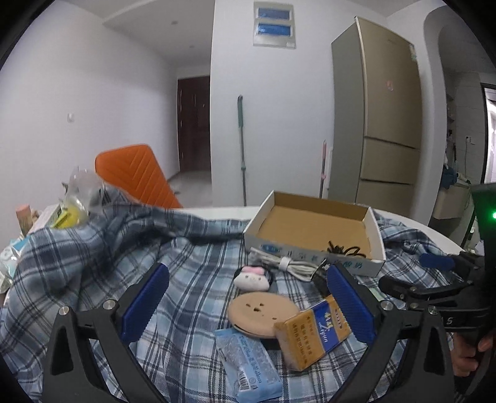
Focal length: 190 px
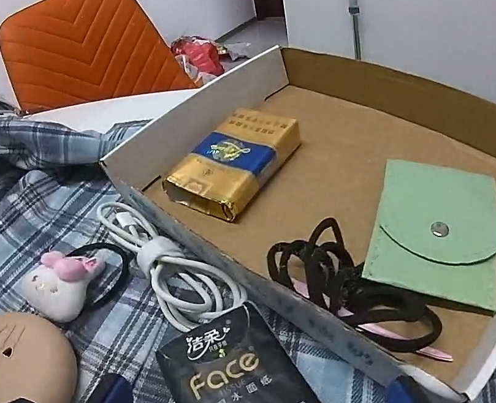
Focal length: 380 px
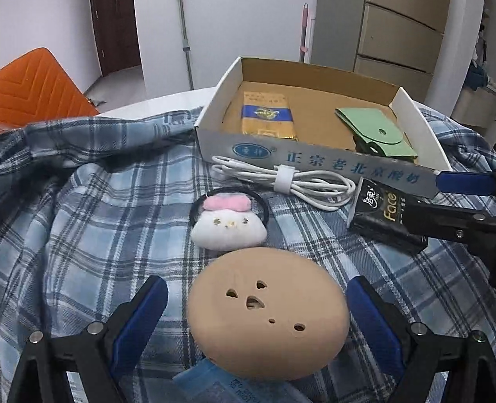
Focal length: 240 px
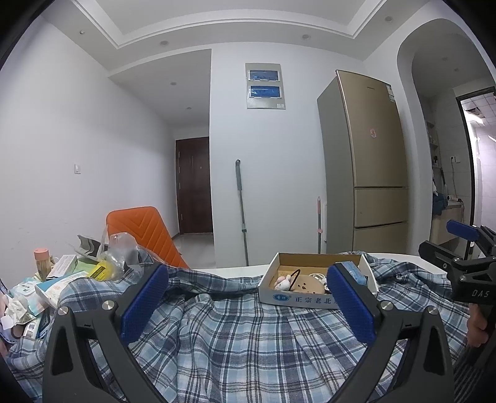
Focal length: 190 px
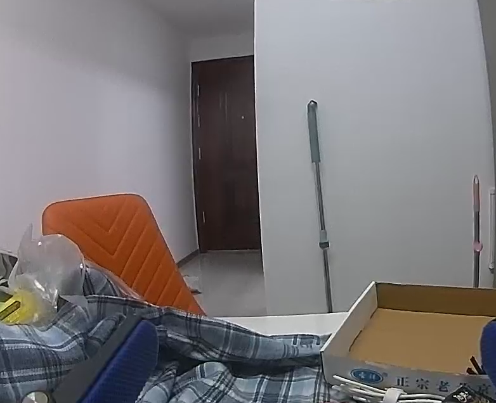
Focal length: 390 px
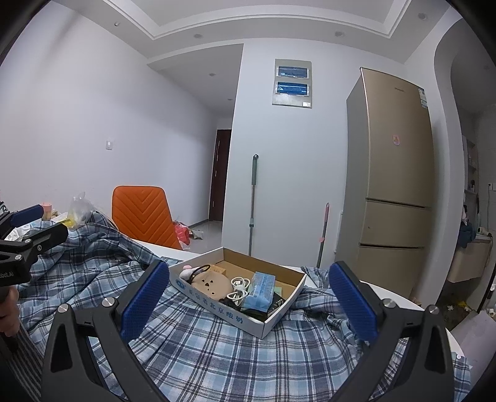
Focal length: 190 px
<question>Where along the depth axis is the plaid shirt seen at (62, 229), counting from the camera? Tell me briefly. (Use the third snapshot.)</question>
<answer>It's about 138mm away.</answer>
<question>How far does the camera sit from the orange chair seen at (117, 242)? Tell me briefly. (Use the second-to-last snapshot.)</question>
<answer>Close to 968mm.</answer>
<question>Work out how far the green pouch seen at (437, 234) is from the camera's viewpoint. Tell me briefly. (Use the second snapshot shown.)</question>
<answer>I'd say 175mm.</answer>
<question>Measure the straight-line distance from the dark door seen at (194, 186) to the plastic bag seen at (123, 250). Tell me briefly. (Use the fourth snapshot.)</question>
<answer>That's roughly 4012mm.</answer>
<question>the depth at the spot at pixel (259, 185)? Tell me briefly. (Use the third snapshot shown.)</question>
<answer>Around 199mm.</answer>
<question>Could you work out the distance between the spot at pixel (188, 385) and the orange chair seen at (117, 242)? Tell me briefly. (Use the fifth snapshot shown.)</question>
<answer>Around 687mm.</answer>
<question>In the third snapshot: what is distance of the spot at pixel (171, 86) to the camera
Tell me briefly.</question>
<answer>It's 1189mm away.</answer>
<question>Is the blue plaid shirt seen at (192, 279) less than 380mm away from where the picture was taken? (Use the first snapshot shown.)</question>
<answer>yes</answer>
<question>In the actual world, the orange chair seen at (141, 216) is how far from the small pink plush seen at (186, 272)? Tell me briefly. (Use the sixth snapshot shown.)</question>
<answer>Roughly 767mm.</answer>
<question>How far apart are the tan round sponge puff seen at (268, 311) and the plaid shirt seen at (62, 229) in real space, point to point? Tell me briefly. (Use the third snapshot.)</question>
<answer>approx 155mm</answer>
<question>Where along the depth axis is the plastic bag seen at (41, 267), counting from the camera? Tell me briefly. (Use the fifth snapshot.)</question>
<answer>It's 321mm away.</answer>
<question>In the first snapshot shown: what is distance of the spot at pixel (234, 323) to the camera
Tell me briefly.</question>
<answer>I'd say 163mm.</answer>
